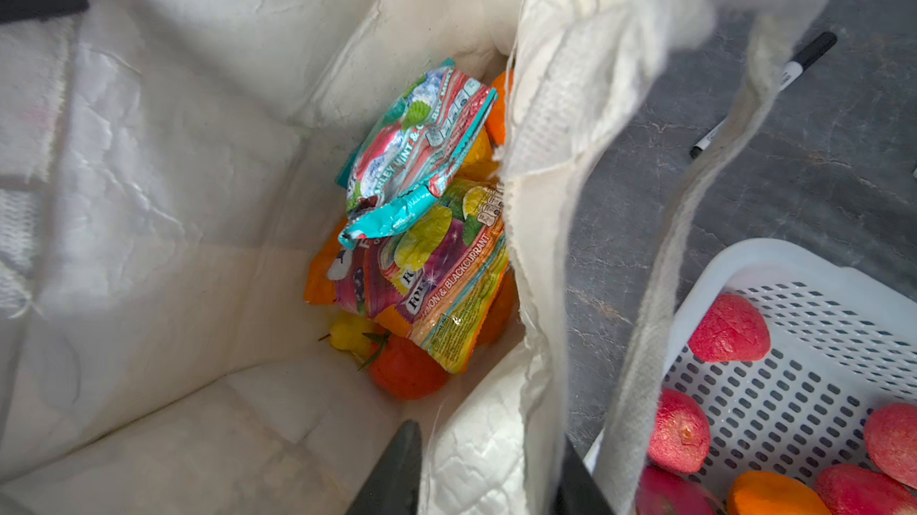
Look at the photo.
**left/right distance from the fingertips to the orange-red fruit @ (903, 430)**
Right by 29.7 cm

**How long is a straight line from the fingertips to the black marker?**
39.6 cm

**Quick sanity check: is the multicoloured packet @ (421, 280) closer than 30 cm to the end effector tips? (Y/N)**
Y

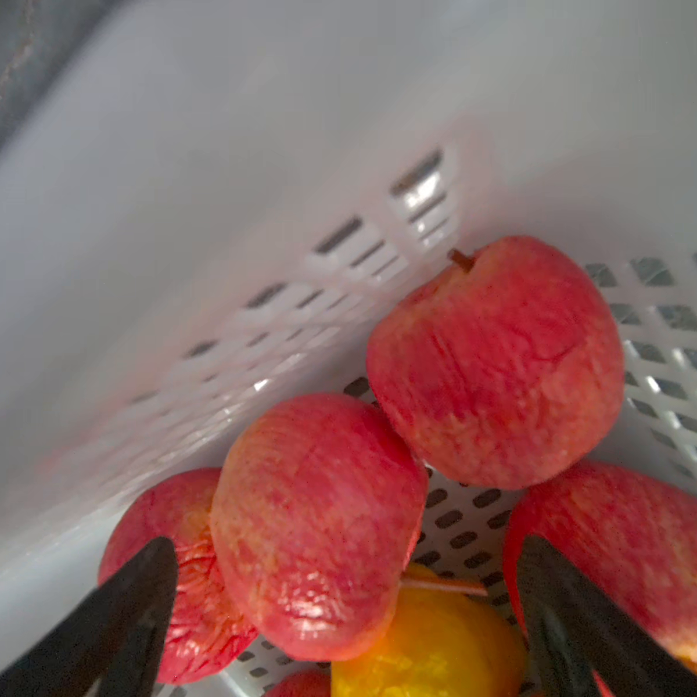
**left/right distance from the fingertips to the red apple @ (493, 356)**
Right by 2.8 cm

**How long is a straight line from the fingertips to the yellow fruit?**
4.5 cm

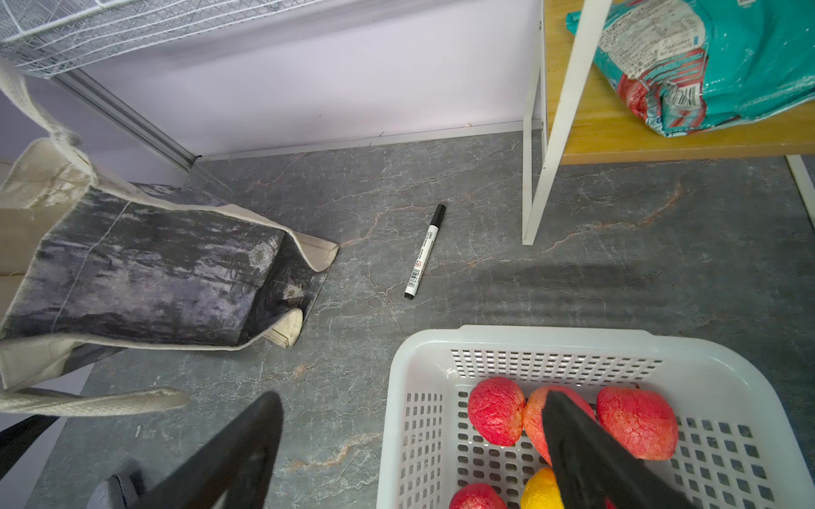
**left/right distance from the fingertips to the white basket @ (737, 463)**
Right by 22.6 cm

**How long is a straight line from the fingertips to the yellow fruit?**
22.5 cm

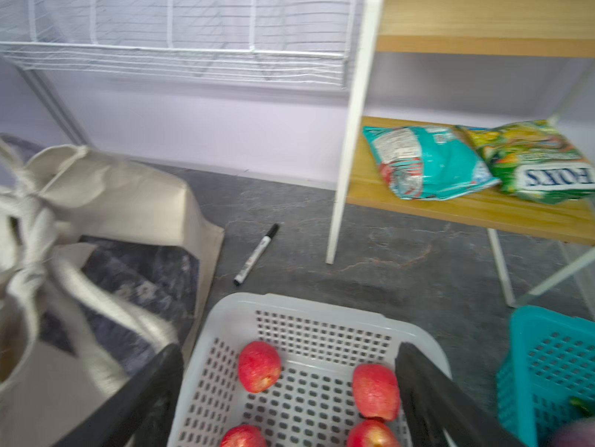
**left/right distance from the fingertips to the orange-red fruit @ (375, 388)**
Right by 9.8 cm

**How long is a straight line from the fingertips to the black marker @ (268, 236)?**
39.5 cm

